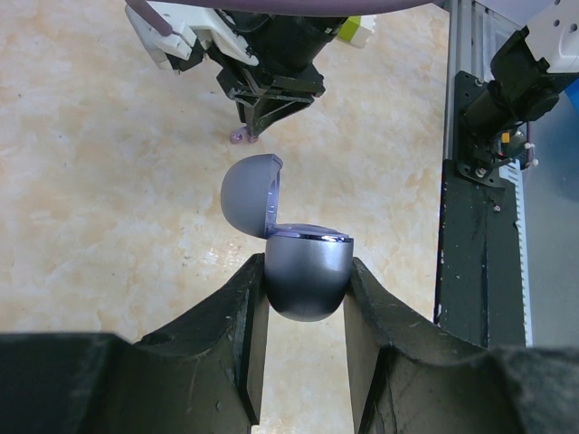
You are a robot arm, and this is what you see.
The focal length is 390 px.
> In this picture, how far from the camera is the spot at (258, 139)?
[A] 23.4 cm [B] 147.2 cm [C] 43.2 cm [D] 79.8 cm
[C]
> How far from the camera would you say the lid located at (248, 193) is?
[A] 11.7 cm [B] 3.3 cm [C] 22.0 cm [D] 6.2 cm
[A]
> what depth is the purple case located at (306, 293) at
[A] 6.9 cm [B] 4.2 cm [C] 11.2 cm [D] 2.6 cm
[C]
